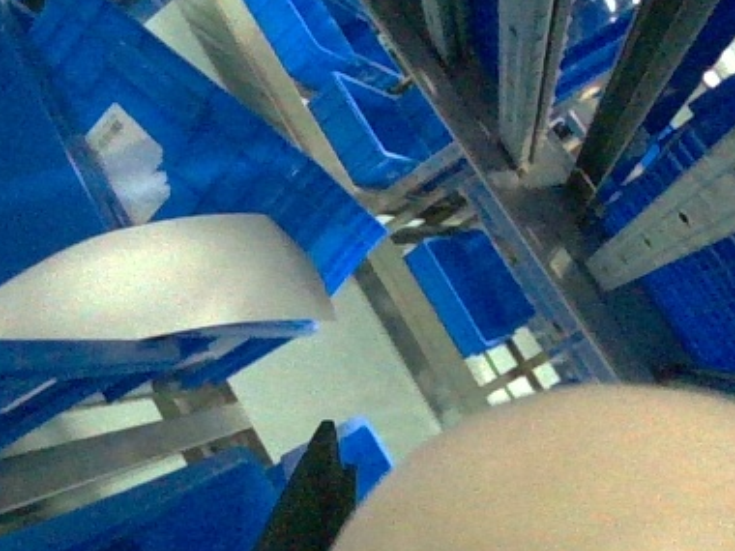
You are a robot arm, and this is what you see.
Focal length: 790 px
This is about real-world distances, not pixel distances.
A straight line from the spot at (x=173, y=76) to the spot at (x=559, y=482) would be 65.9 centimeters long.
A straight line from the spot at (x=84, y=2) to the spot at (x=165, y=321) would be 32.0 centimeters long.
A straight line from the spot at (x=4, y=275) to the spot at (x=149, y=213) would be 13.0 centimeters long.
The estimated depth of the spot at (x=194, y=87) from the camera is 67.4 centimeters.
